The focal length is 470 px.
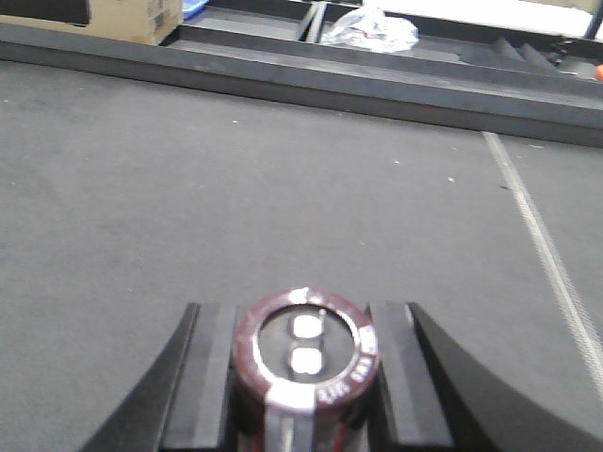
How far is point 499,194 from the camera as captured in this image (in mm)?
778

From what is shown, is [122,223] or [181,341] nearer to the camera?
[181,341]

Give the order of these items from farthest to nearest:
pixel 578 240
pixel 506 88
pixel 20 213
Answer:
pixel 506 88 → pixel 578 240 → pixel 20 213

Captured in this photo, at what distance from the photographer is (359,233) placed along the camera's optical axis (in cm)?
65.7

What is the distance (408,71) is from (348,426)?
1.213m

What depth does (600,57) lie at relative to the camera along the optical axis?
1733 millimetres

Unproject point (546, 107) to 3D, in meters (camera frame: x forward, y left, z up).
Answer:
(0.901, -0.473, 0.198)

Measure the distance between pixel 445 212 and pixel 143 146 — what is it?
49.7 cm

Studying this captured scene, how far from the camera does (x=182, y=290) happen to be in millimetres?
534

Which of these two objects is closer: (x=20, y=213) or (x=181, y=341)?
(x=181, y=341)

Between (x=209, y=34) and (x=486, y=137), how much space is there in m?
0.725

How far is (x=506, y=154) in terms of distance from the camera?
0.894 m

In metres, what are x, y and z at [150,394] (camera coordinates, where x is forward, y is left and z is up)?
(0.084, 0.027, -0.033)

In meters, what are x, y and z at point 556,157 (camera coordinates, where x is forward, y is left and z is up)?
(0.905, -0.494, 0.103)

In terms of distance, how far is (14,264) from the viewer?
53.7 centimetres

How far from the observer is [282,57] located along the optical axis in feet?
3.901

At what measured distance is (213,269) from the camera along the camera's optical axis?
0.566 m

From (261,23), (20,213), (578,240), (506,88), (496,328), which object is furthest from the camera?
(261,23)

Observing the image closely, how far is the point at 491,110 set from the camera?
0.913 m

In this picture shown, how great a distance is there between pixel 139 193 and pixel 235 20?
124.5 centimetres

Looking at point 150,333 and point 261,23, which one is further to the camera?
point 261,23

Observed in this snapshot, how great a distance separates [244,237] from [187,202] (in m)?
0.109

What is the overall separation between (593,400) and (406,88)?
2.031ft
